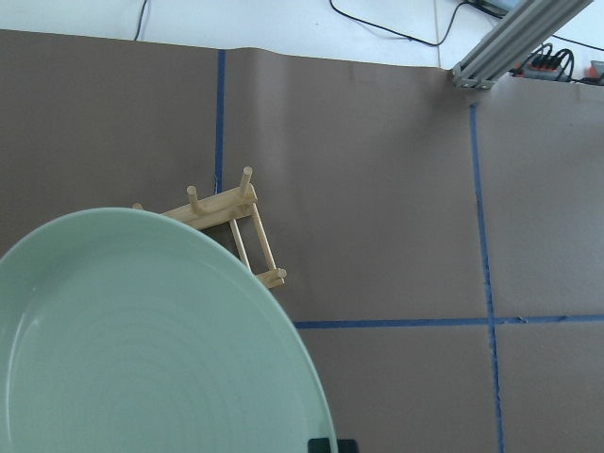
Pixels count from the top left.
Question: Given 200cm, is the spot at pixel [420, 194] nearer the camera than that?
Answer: Yes

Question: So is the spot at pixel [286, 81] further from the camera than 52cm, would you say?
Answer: Yes

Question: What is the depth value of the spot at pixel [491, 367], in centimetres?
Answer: Approx. 63.4cm

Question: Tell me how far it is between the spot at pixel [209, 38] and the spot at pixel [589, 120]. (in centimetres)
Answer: Approx. 67.2cm

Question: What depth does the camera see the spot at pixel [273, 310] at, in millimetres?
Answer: Approx. 192mm

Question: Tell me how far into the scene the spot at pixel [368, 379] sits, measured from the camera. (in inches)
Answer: Approx. 23.4in

